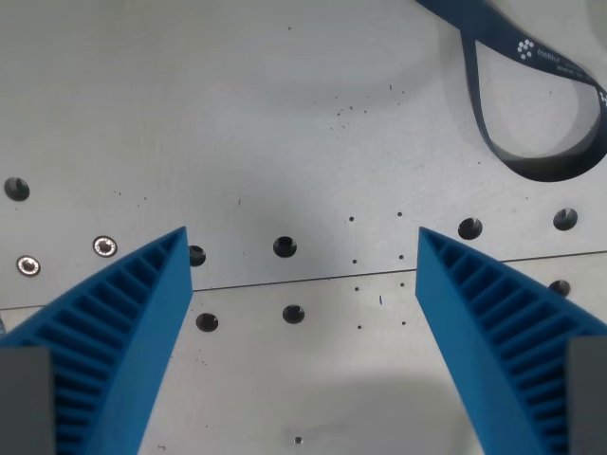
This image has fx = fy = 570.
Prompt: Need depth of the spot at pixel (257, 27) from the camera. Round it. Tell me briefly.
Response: It's roughly 37 cm from the lens.

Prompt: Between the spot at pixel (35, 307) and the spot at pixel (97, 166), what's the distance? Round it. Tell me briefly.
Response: 14 cm

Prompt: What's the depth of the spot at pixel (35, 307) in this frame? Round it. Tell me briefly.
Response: It's about 46 cm away.

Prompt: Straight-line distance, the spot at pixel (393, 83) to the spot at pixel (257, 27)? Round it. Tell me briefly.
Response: It comes to 10 cm.

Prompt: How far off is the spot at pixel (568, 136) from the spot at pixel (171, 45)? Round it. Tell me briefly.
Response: About 28 cm.

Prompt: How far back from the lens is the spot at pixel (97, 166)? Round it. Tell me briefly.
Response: I'd estimate 41 cm.

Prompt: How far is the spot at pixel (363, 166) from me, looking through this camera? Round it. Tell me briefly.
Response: The depth is 41 cm.

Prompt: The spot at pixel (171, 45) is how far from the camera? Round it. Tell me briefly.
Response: 38 cm from the camera.

